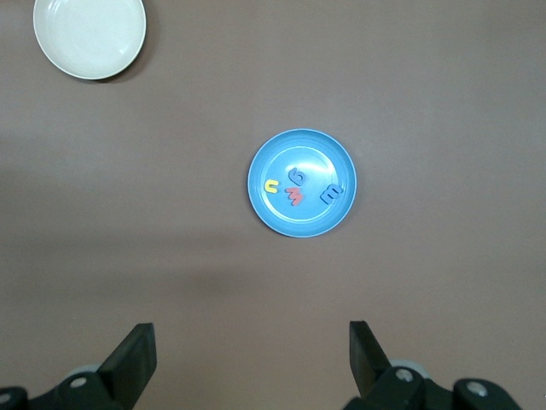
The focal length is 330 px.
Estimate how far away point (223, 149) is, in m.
0.62
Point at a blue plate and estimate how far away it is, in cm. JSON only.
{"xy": [298, 149], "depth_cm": 61.6}
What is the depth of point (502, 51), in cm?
60.9
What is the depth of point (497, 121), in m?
0.62
